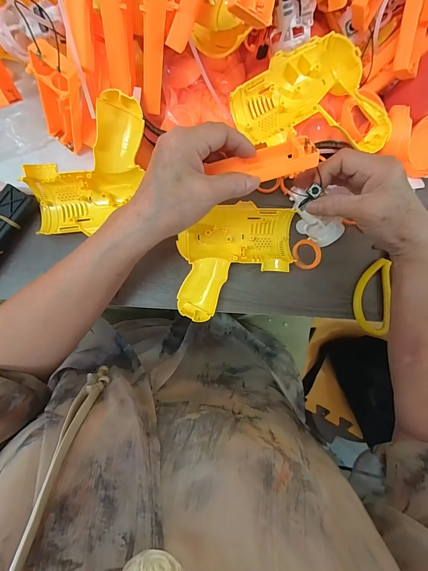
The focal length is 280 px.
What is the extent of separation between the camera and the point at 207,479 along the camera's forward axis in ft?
0.57

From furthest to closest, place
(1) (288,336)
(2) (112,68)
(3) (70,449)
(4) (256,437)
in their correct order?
(1) (288,336), (2) (112,68), (4) (256,437), (3) (70,449)

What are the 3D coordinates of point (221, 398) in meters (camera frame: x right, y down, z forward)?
(0.008, 0.109, 0.268)

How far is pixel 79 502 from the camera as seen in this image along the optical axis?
14.9 cm

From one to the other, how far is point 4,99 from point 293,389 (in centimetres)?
52.0

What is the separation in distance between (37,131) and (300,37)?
0.971ft

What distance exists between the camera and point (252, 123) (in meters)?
0.31

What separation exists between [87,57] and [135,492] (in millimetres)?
321

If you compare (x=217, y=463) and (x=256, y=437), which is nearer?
(x=217, y=463)

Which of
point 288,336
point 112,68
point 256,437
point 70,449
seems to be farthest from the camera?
point 288,336

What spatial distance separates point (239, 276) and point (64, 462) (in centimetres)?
23.2

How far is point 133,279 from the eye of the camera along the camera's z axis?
0.32 meters

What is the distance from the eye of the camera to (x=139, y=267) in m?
0.32

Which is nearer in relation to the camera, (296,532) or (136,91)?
(296,532)

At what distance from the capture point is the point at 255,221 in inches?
12.79

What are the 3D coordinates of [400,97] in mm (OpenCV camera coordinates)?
(209, -210, 312)

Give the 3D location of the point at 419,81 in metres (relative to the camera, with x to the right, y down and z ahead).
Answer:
(0.214, -0.211, 0.290)

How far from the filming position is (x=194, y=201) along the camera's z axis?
0.21 metres

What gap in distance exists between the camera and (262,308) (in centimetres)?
33.2

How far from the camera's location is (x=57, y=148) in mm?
323

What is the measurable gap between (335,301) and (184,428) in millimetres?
233

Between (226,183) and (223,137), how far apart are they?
0.04 m

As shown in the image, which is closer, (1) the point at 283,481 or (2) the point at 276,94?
(1) the point at 283,481
